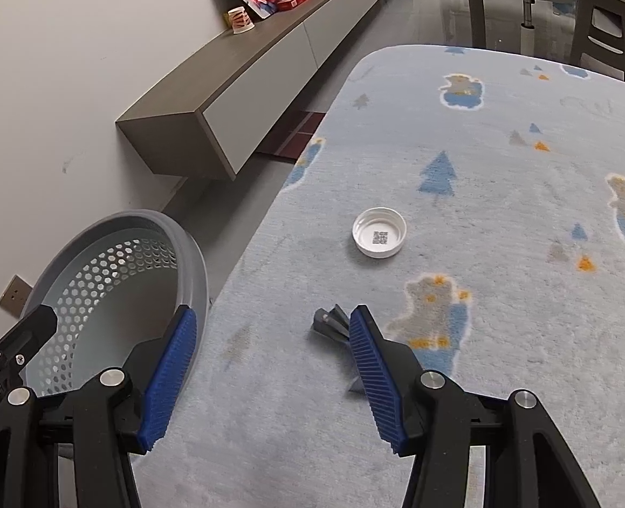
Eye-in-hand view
In this image, is the cap at (380, 231) over 4.7 inches away from the camera?
[A] No
[B] Yes
[B] Yes
Measure the cap at (380, 231) to the scrap at (329, 323), straight line.
[A] 2.1 inches
[B] 3.5 inches
[C] 1.3 inches
[D] 5.8 inches
[B] 3.5 inches
Estimate the real-world distance between the spot at pixel (266, 506) and the spot at pixel (42, 414).
[A] 2.8 inches
[B] 6.0 inches
[B] 6.0 inches
What's the distance from my viewpoint to the scrap at (329, 323)?
[A] 17.5 inches
[B] 11.8 inches
[C] 7.9 inches
[C] 7.9 inches
What depth would a depth sensor at the camera report for the spot at pixel (42, 414)?
[A] 1.2 inches
[B] 2.3 inches
[C] 4.3 inches
[B] 2.3 inches
checking depth order, the spot at pixel (141, 373) or the spot at pixel (127, 21) nearer the camera?
[A] the spot at pixel (127, 21)
[B] the spot at pixel (141, 373)
[B] the spot at pixel (141, 373)
Estimate depth: the spot at pixel (266, 506).
[A] 9.5 inches
[B] 6.2 inches
[C] 4.0 inches
[B] 6.2 inches
